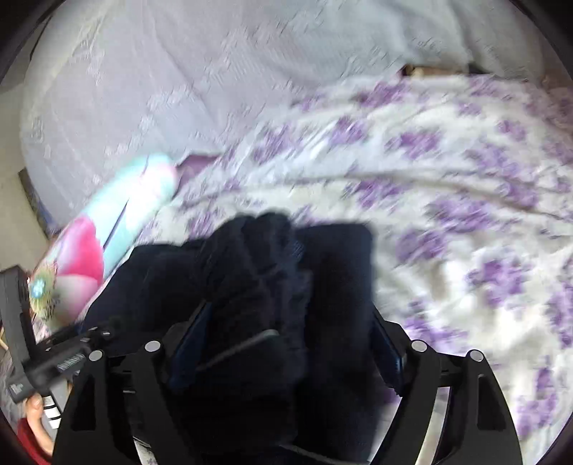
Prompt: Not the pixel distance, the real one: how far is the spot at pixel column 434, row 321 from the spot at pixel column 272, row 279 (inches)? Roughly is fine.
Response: The estimated distance from the spot at pixel column 272, row 279 to the spot at pixel column 434, row 321 is 4in.

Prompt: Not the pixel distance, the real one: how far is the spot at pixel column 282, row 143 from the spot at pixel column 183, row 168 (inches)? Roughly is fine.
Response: The estimated distance from the spot at pixel column 183, row 168 to the spot at pixel column 282, row 143 is 12in.

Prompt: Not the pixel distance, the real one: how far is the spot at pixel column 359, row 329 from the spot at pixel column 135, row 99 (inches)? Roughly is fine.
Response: The estimated distance from the spot at pixel column 135, row 99 to the spot at pixel column 359, row 329 is 22in.

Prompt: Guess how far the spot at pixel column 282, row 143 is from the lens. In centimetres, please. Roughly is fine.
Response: Measured from the camera, the spot at pixel column 282, row 143 is 25cm away.

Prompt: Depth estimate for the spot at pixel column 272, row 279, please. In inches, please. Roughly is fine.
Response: From the viewpoint of this photo, the spot at pixel column 272, row 279 is 4in away.

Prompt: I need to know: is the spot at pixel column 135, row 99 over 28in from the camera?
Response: No.

